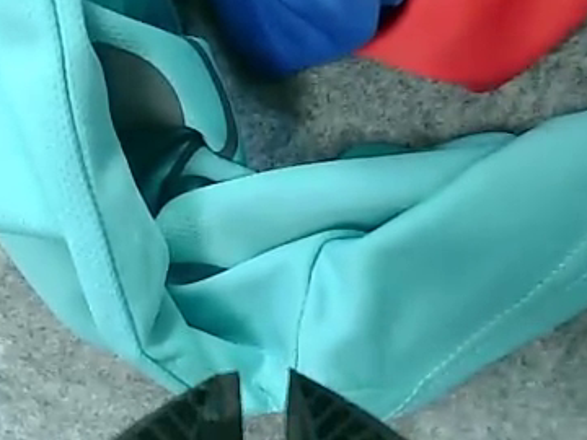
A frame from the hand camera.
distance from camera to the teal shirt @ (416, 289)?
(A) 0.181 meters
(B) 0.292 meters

(A)

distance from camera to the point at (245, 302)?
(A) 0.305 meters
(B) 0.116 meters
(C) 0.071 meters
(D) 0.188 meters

(D)

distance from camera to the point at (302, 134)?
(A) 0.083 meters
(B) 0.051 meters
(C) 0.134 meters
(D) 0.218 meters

(D)

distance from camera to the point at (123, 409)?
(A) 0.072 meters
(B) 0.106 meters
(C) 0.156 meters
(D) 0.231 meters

(D)

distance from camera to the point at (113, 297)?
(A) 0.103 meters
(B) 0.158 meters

(B)

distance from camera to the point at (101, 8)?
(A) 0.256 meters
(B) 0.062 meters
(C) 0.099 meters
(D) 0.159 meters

(D)

